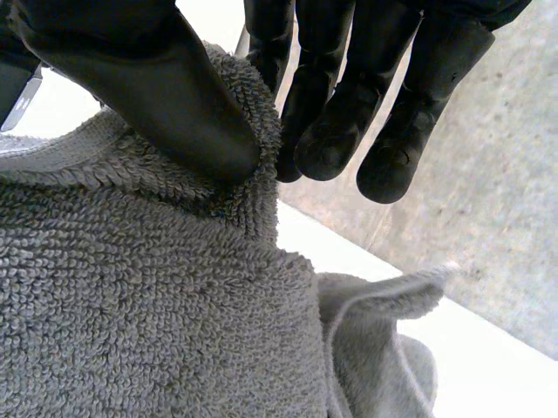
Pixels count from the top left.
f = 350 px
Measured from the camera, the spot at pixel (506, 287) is 63.5 cm away.
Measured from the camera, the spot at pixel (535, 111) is 60.5 cm away.
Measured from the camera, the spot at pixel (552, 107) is 59.2 cm away.
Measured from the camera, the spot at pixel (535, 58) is 60.3 cm away.
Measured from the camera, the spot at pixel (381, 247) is 76.4 cm away.
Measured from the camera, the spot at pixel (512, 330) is 63.0 cm away.
